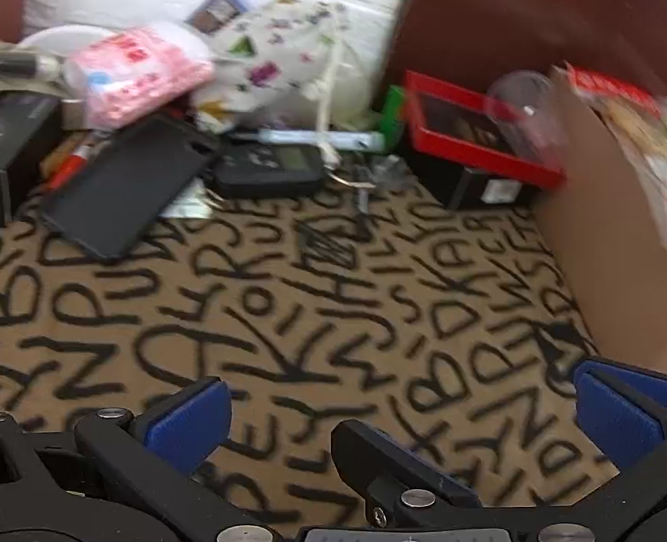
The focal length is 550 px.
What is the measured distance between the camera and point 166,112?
393 mm

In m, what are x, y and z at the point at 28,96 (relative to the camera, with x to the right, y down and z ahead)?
(-0.224, -0.120, 0.335)

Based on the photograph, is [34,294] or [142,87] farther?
[142,87]

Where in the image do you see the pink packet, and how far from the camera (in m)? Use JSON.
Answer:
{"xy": [143, 75], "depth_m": 0.348}

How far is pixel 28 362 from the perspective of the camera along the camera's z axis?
24.3 centimetres

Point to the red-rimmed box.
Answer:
(472, 133)

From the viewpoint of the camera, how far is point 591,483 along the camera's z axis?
0.274m

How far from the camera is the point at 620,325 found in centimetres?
34.3

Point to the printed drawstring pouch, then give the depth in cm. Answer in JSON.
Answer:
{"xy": [282, 60], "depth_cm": 39.0}

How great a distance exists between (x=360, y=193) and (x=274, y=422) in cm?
20.8

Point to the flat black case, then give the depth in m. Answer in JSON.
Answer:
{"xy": [128, 184], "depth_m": 0.342}

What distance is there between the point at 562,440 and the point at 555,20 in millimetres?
381

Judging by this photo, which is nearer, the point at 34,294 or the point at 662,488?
the point at 662,488

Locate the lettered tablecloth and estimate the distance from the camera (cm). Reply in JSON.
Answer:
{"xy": [274, 309], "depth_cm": 31.8}

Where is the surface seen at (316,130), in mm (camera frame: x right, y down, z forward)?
(-15, -114, 435)

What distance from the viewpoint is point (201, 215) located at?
0.359 m

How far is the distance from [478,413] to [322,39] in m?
0.294

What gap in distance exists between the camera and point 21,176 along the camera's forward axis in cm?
30.6

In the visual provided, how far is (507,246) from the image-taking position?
0.425 meters

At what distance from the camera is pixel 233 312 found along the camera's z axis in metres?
0.308

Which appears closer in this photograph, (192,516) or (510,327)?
(192,516)

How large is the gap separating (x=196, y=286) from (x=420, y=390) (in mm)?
142
